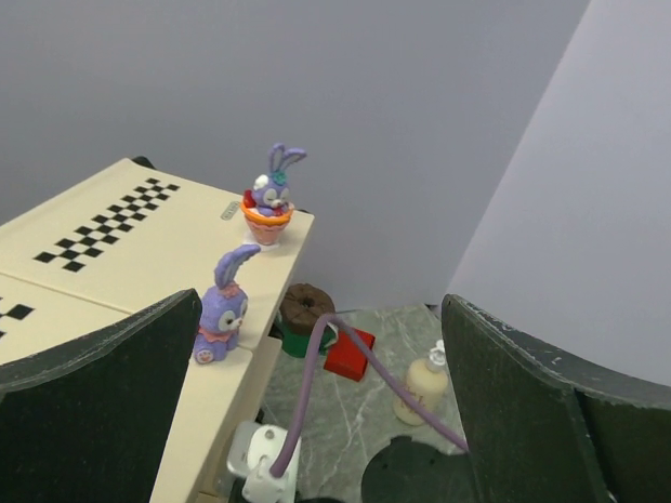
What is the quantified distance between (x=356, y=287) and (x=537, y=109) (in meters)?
0.56

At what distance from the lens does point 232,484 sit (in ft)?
0.79

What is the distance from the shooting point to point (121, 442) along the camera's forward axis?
0.322 feet

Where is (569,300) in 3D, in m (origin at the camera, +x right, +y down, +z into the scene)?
(0.481, 0.100, 0.863)

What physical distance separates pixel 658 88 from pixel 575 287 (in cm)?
38.2

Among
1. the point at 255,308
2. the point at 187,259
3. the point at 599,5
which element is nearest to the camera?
the point at 255,308

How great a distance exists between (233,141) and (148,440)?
622 millimetres

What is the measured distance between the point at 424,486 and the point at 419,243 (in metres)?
0.82

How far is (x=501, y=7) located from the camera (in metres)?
0.73

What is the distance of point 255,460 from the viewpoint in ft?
0.83

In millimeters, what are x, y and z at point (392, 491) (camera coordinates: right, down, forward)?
(31, 131, 229)

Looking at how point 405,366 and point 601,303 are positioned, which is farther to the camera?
point 405,366

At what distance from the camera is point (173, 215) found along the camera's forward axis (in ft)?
1.44

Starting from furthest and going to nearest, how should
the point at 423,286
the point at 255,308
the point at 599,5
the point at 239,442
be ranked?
the point at 423,286, the point at 599,5, the point at 255,308, the point at 239,442

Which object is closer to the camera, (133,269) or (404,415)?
(133,269)

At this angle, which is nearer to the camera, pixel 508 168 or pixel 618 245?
pixel 618 245

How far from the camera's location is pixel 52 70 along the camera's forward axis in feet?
1.70

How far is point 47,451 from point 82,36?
1.936 feet

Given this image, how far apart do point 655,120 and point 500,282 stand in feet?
1.47

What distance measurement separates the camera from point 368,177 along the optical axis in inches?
33.05

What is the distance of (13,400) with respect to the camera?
0.214ft

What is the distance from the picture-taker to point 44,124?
1.781 ft

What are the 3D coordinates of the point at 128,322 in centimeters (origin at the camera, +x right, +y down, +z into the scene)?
(-5.4, 1.9, 11.1)
